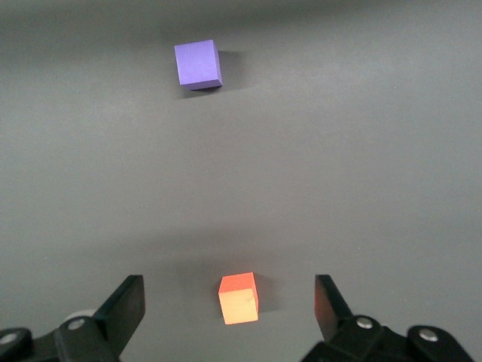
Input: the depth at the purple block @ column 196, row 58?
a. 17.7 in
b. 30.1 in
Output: a.
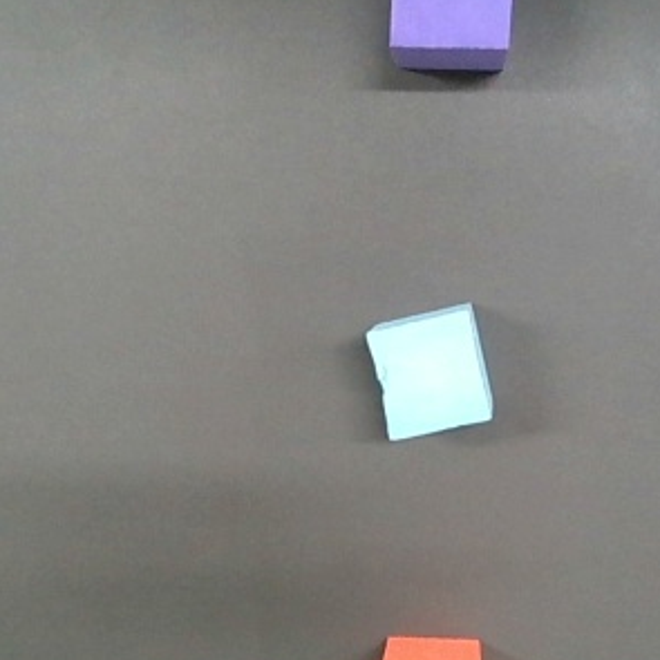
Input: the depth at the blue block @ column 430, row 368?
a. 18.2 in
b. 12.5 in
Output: a.
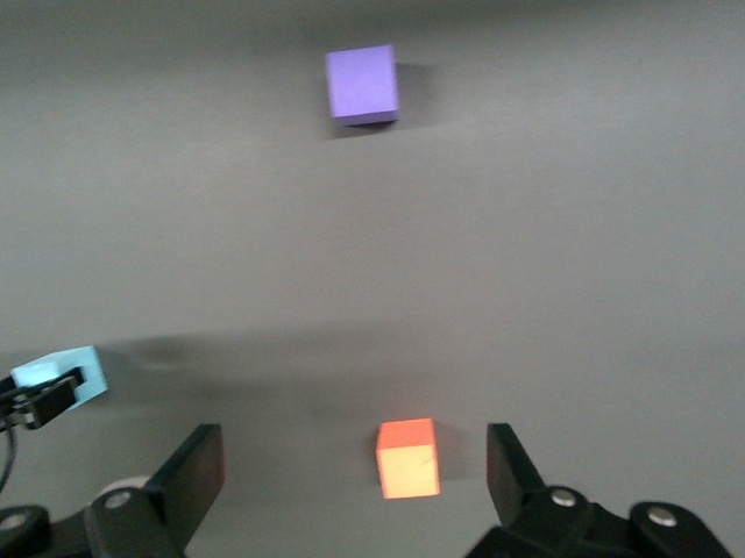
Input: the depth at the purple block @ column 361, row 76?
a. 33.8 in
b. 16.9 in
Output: b.
